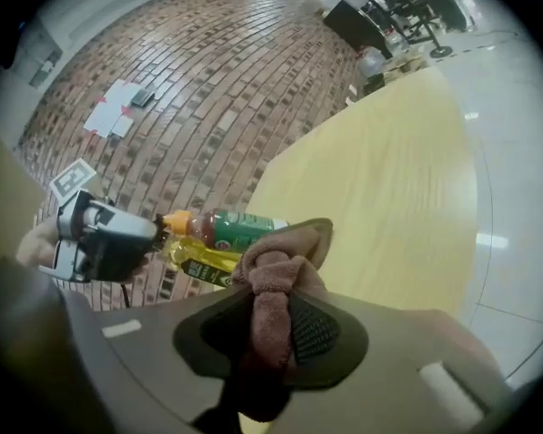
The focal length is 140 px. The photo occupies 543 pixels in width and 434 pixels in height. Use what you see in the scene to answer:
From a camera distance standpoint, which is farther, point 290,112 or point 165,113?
point 290,112

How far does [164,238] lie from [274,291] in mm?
154

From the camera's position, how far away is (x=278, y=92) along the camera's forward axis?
603mm

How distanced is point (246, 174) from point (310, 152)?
1.241 feet

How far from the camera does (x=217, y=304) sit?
0.066 m

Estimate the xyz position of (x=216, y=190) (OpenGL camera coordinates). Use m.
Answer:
(-0.227, 0.110, -0.547)

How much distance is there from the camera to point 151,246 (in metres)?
0.143

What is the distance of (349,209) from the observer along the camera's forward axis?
12.9 centimetres

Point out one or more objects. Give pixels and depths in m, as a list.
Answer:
- brown cloth (275,277): 0.097 m
- bottle (238,231): 0.154 m

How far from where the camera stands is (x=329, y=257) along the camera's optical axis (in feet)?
0.407

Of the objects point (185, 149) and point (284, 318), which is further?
point (185, 149)

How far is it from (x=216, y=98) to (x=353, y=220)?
2.439 feet

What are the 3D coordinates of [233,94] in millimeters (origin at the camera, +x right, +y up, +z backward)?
(-185, 590, -520)

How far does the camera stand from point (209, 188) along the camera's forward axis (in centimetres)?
53.5

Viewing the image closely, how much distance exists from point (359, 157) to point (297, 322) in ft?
0.583

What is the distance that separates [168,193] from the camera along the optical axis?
47.3 cm

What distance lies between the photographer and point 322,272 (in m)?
0.126

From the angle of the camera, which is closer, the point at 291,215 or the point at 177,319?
the point at 177,319
